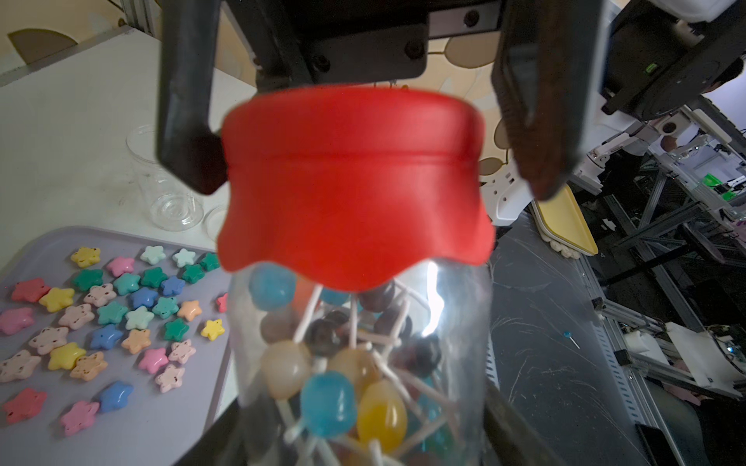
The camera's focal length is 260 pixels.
The tray at pixel (x=149, y=432) sits 0.245 meters from the camera.
To bring the tool in line with the tray at pixel (x=149, y=432), nudge it left.
